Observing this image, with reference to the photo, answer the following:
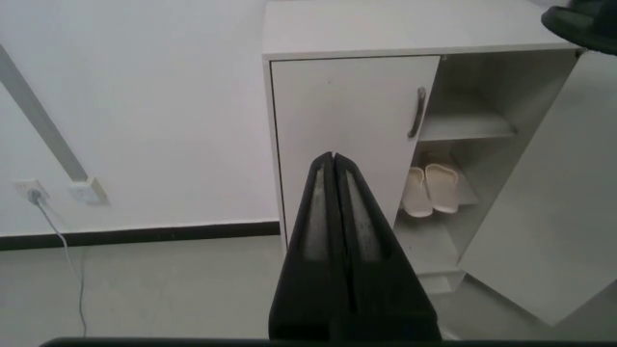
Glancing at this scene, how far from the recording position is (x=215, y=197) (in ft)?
2.926

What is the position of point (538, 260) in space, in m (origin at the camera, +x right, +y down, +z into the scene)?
(0.457, 0.165, 0.632)

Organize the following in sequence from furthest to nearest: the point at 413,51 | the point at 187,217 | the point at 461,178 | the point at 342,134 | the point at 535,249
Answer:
1. the point at 187,217
2. the point at 461,178
3. the point at 535,249
4. the point at 342,134
5. the point at 413,51

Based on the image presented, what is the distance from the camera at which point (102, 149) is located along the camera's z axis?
29.65 inches

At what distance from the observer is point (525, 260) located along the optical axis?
652mm

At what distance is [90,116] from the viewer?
69.1 centimetres

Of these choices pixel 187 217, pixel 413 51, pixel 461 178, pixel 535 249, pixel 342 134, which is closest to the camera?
pixel 413 51

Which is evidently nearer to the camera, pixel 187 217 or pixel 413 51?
pixel 413 51

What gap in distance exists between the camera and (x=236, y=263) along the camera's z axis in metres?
0.946

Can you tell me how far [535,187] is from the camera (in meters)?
0.563

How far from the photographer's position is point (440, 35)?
0.419m

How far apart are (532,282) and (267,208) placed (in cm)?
66.5

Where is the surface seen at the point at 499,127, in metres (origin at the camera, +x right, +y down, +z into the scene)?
(0.359, -0.095, 0.598)

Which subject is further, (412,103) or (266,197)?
(266,197)

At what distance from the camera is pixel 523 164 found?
1.815ft

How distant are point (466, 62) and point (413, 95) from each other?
339mm

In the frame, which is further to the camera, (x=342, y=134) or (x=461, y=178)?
(x=461, y=178)

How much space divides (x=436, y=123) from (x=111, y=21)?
62.3 cm

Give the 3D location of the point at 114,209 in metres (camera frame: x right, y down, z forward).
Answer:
(-0.547, 0.089, 0.897)

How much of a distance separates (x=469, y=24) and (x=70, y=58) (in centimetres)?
70.1

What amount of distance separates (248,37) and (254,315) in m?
0.674

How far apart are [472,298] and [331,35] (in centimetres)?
82.1

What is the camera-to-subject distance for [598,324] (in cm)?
84.2
